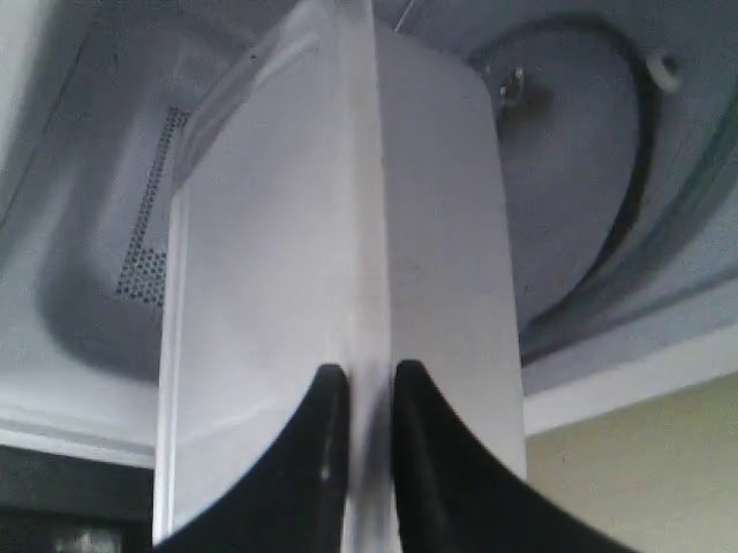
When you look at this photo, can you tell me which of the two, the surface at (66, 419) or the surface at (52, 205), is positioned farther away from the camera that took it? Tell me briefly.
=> The surface at (52, 205) is more distant.
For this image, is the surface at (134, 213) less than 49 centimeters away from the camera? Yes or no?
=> yes
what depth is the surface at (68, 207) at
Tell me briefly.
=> It's 27.9 centimeters away.
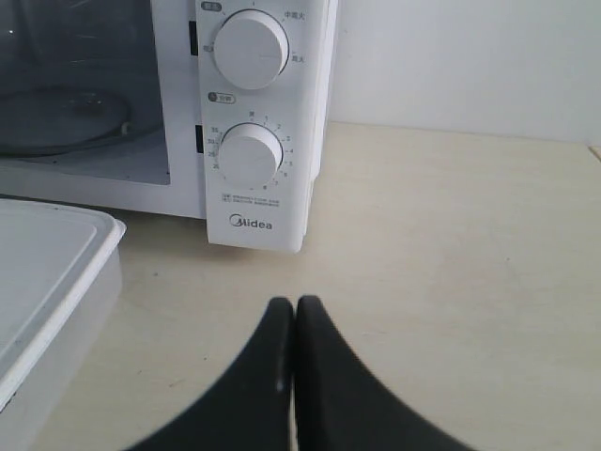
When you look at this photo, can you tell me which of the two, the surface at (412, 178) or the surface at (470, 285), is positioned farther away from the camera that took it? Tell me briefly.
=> The surface at (412, 178) is more distant.
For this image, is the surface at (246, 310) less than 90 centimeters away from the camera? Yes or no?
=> yes
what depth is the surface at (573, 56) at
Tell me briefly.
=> It's 58.6 centimeters away.
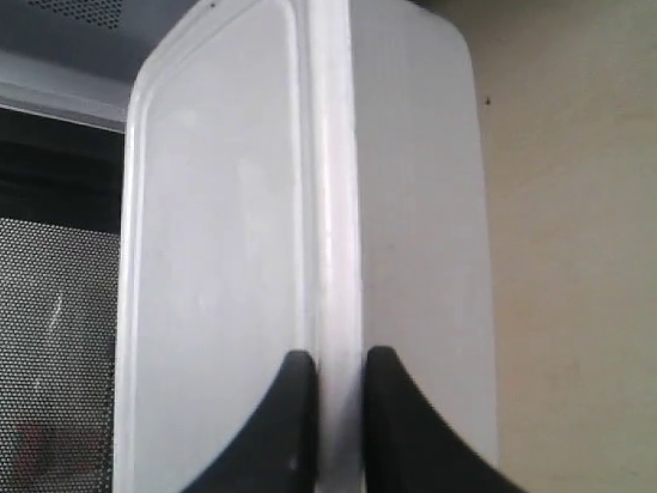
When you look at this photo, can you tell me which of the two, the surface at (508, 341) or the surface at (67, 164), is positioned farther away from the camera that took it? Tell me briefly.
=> The surface at (67, 164) is more distant.
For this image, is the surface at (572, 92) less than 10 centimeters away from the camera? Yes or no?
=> no
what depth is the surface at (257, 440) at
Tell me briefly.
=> It's 8.3 centimeters away.
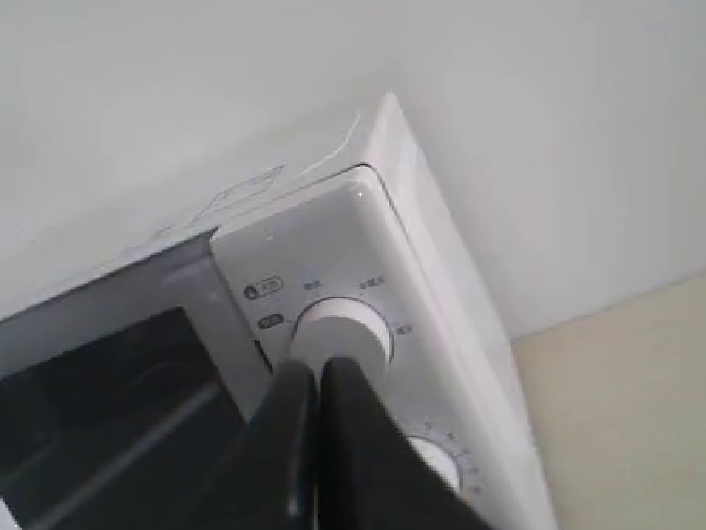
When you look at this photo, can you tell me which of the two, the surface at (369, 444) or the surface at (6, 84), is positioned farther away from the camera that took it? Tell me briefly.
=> The surface at (6, 84) is more distant.
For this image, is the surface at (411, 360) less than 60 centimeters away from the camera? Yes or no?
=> yes
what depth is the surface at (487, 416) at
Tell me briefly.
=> It's 37.5 centimeters away.
